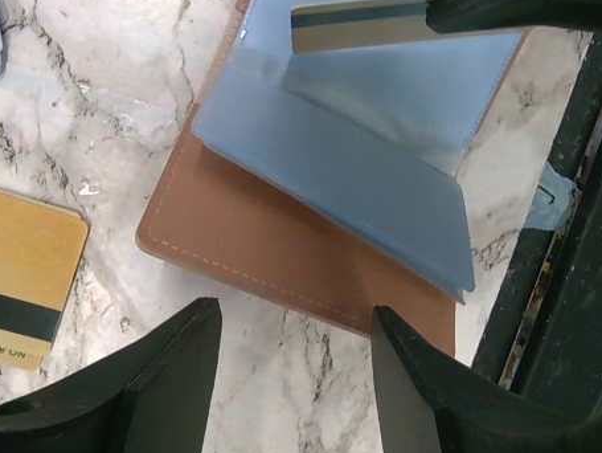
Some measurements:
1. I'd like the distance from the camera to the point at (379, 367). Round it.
5 in
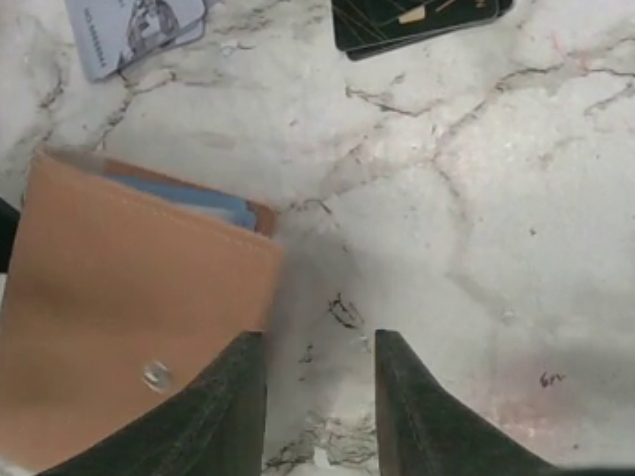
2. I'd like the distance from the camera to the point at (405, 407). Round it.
4 in
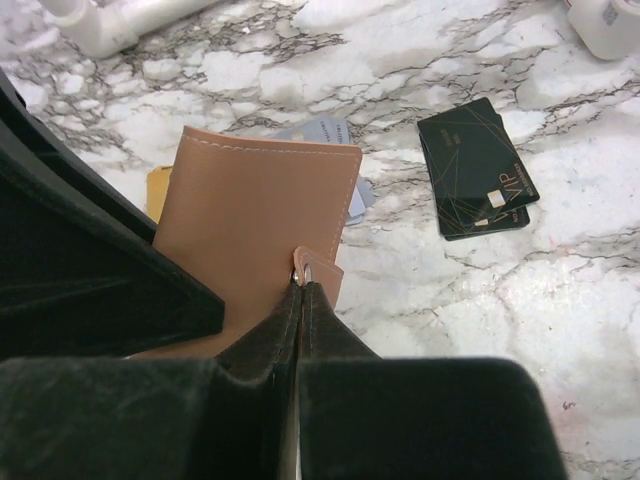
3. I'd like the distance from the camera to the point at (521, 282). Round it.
10 in
